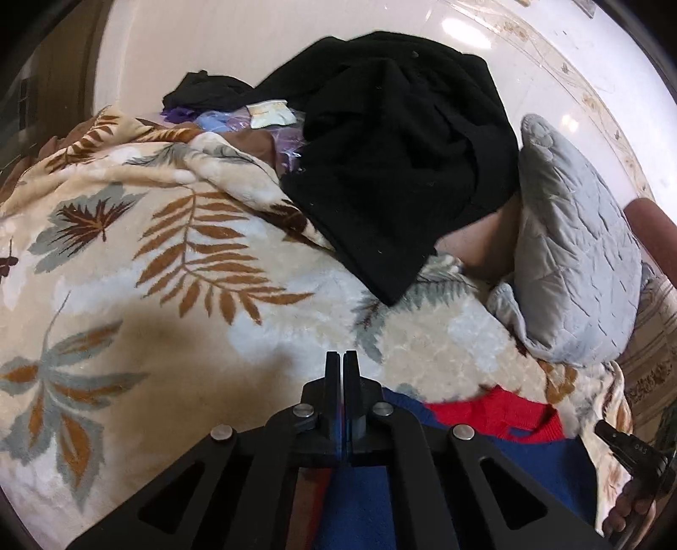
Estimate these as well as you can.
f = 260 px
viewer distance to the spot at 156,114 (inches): 15
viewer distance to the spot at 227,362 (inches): 6
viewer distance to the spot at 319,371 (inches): 7
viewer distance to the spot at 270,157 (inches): 11
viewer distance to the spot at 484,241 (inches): 14
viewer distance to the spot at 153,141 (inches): 10
